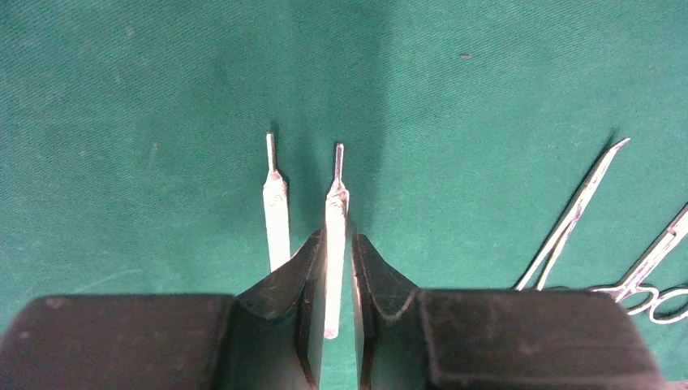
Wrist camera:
Question: Give the horizontal offset in the image from the fingertips to the scissors at (629, 288). Use cm. A rough figure will do.
Answer: Right by 17 centimeters.

Question: How far off is the scissors at (629, 288) from whoever took this picture? Use cm. A rough figure will do.
Answer: 20 centimeters.

